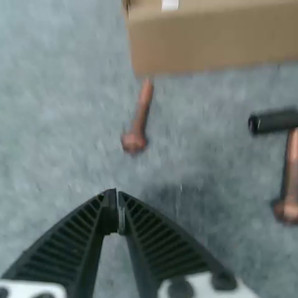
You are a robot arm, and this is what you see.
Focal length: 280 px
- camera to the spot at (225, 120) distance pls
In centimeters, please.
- roughly 23.4 centimeters
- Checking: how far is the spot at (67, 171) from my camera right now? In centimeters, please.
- roughly 21.6 centimeters
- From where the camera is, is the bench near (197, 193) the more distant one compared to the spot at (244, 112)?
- no
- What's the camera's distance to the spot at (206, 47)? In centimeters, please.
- roughly 23.5 centimeters
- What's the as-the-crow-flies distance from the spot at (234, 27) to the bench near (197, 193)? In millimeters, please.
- roughly 132 millimeters
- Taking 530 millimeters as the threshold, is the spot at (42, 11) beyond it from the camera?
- no
